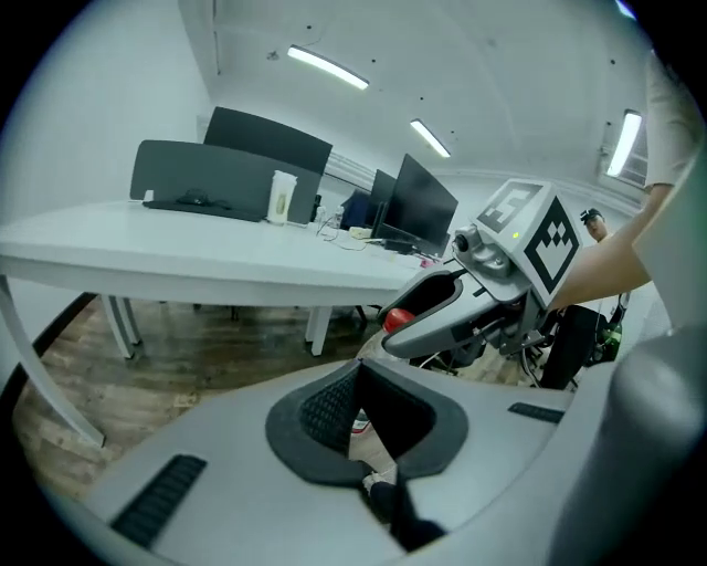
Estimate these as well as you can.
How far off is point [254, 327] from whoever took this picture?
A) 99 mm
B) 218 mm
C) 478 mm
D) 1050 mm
D)
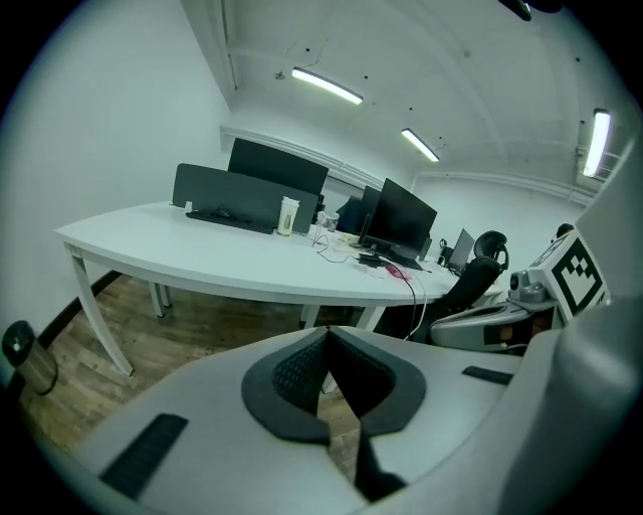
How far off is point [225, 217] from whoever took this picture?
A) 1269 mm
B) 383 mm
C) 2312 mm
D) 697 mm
D)
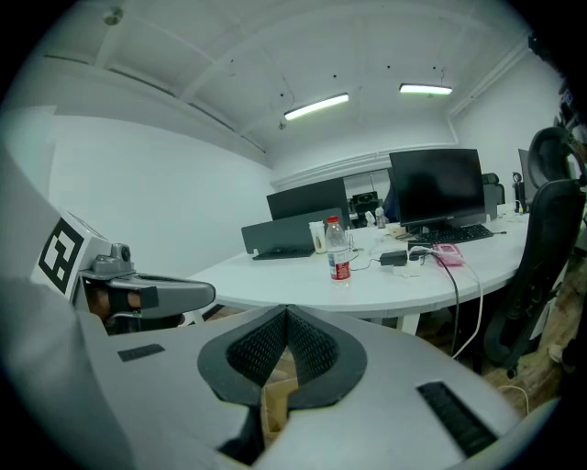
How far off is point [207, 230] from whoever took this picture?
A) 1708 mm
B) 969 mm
A)
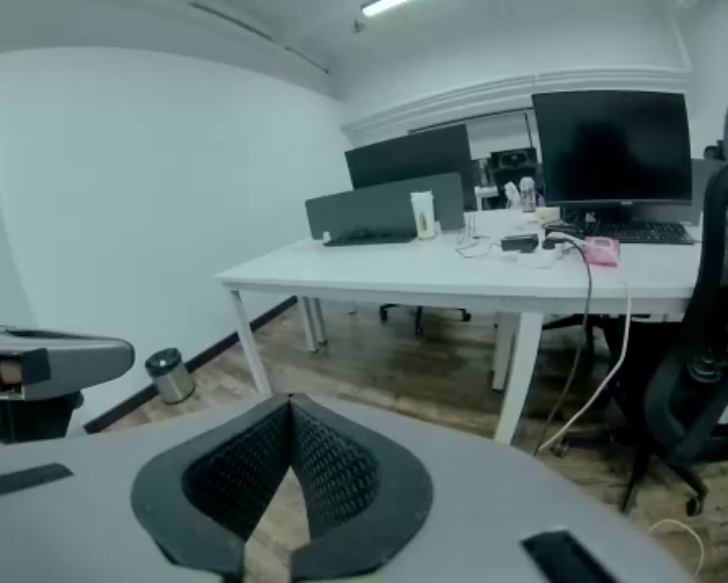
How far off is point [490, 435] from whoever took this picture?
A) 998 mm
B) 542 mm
A)
